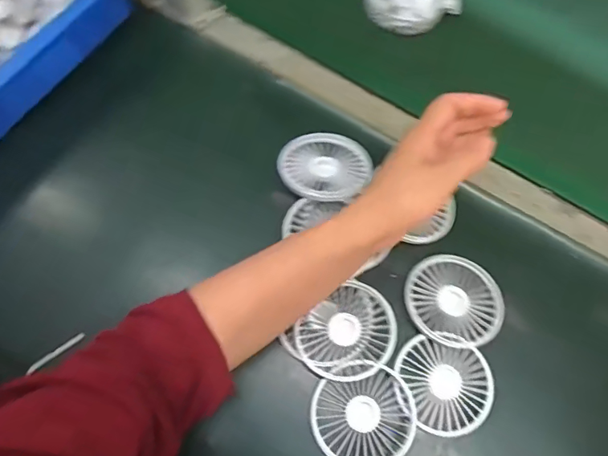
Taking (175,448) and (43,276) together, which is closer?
(175,448)

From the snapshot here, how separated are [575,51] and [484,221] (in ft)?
1.091

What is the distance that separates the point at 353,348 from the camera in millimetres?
420

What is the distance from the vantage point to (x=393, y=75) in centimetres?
65.9

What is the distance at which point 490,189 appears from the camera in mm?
477

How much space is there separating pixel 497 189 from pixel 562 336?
5.97 inches

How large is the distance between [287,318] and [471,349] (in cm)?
17.9

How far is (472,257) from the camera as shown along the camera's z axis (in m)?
0.461

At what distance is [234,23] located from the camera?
539 millimetres

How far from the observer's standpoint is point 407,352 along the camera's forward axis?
1.400ft

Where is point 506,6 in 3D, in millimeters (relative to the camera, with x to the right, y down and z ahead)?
(273, -299, 633)

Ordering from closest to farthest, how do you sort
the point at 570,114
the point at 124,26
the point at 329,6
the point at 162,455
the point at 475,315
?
the point at 162,455 < the point at 475,315 < the point at 124,26 < the point at 329,6 < the point at 570,114

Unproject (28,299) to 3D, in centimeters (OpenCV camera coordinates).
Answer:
(-33.1, 8.6, 56.5)

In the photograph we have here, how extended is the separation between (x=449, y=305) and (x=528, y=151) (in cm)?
35.4

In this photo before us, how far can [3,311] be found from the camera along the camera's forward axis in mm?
555

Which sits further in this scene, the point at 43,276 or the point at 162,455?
the point at 43,276

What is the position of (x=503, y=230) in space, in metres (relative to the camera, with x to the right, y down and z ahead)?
(0.199, 0.003, 0.467)

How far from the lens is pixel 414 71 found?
0.662 meters

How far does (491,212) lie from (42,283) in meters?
0.519

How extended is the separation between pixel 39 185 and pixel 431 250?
42.0cm

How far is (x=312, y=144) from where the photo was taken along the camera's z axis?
0.486 metres

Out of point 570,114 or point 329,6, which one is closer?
point 329,6

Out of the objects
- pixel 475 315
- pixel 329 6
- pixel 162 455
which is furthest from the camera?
pixel 329 6
